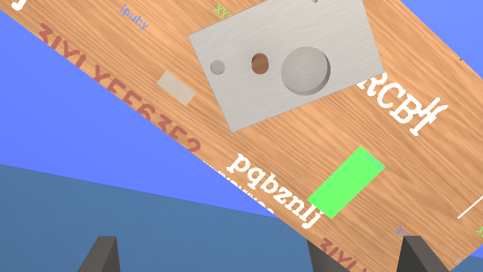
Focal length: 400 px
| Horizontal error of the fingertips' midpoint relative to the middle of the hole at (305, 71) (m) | 0.046 |
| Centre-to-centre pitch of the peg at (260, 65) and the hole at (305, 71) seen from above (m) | 0.042 |
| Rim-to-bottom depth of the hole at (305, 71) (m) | 0.017 |
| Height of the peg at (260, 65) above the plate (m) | 0.025 |
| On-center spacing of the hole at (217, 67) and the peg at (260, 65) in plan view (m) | 0.038 |
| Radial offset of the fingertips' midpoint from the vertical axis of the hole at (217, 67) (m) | 0.041 |
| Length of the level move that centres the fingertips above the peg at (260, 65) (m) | 0.026 |
